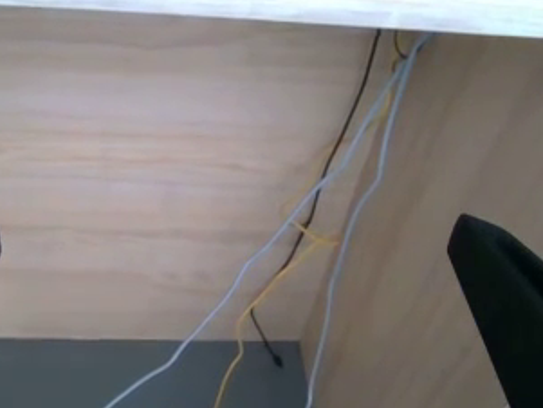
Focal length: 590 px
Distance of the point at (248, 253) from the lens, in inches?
It's roughly 43.1 inches from the lens.
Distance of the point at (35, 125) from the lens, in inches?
It's roughly 34.1 inches from the lens.
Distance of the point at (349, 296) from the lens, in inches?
It's roughly 40.7 inches from the lens.
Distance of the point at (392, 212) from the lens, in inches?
It's roughly 34.9 inches from the lens.
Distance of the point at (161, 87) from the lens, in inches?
It's roughly 33.6 inches from the lens.
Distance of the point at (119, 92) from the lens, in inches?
It's roughly 33.5 inches from the lens.
